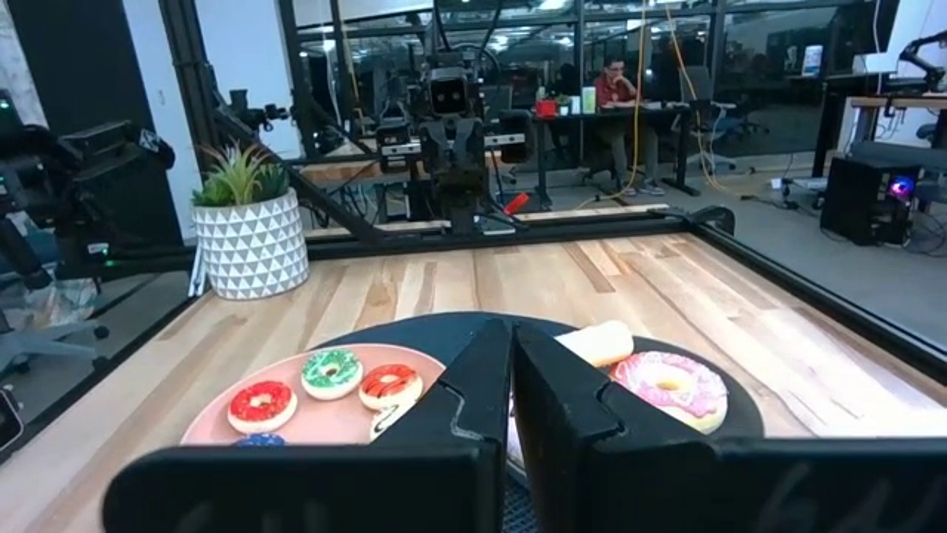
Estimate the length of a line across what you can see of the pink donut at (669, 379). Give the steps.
Actual size ≈ 7.4 cm
Edges: (629, 358), (725, 411)
Size in the image = √((725 − 629)² + (411 − 358)²) = 110 px
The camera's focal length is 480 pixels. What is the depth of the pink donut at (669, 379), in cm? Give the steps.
Distance = focal length × actual size ÷ size in the image = 480 × 7.4 ÷ 110 = 32.3 cm
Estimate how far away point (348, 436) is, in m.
0.352
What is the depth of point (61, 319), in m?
2.507
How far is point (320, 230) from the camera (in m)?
0.850
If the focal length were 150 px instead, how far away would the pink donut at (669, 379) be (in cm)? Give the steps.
Distance = focal length × actual size ÷ size in the image = 150 × 7.4 ÷ 110 = 10.1 cm
